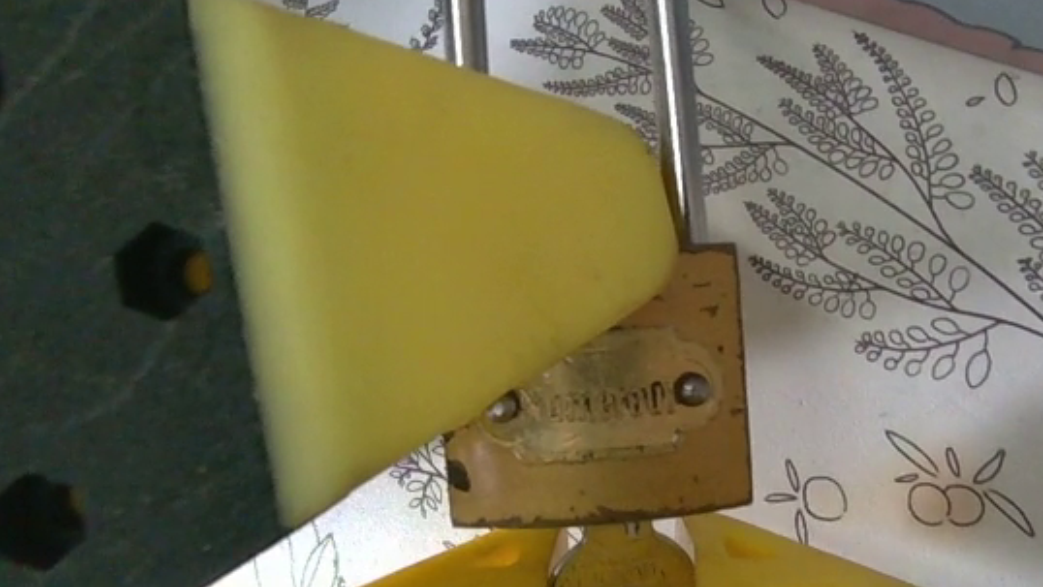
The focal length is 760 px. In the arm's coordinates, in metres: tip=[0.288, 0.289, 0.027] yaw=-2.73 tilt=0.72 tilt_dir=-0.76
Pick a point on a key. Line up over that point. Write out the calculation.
Key: at (609, 586)
Going straight down, the gripper lands at: (620, 553)
Error right in the picture ≈ 0.004 m
Error up in the picture ≈ -0.001 m
Picture right, in the arm's axes = (cos(yaw), sin(yaw)) = (cos(-2.73), sin(-2.73)) = (-0.916, -0.400)
Picture up, in the arm's axes = (-sin(yaw), cos(yaw)) = (0.400, -0.916)
Move = error right * picture right + error up * picture up = 0.004 * (-0.916, -0.400) + (-0.001) * (0.400, -0.916) = (-0.004, -0.001) m
Target = tip + move = (0.288, 0.289) + (-0.004, -0.001) = (0.284, 0.288) m
Length of the move = sqrt((-0.004)^2 + (-0.001)^2) = 0.004 m
Lined up before the move (within 0.02 m)? 0.004 < 0.02, so yes
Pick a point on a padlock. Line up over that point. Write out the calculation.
Padlock: at (601, 411)
Going straight down, the gripper lands at: (620, 553)
Error right in the picture ≈ 0.007 m, ignoring height (the point only appears left of the landing spot because of the viewpoint)
Error up in the picture ≈ 0.016 m
Picture right, in the arm's axes = (cos(yaw), sin(yaw)) = (cos(-2.73), sin(-2.73)) = (-0.916, -0.400)
Picture up, in the arm's axes = (-sin(yaw), cos(yaw)) = (0.400, -0.916)
Move = error right * picture right + error up * picture up = 0.007 * (-0.916, -0.400) + 0.016 * (0.400, -0.916) = (0.000, -0.017) m
Target = tip + move = (0.288, 0.289) + (0.000, -0.017) = (0.288, 0.272) m
Length of the move = sqrt(0.000^2 + (-0.017)^2) = 0.017 m
Lined up before the move (within 0.02 m)? 0.017 < 0.02, so yes
